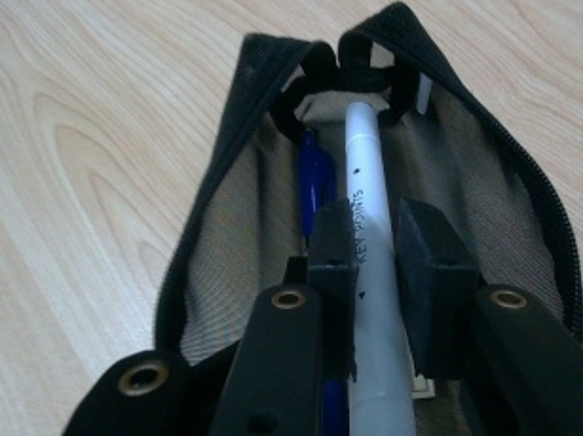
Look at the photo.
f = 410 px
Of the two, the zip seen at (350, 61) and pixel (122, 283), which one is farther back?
pixel (122, 283)
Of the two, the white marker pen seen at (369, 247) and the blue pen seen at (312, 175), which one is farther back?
the blue pen
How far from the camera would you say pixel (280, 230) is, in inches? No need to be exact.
7 inches
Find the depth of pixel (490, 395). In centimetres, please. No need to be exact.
7 centimetres
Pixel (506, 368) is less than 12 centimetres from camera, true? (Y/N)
Y
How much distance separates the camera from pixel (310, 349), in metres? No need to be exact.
0.06 metres
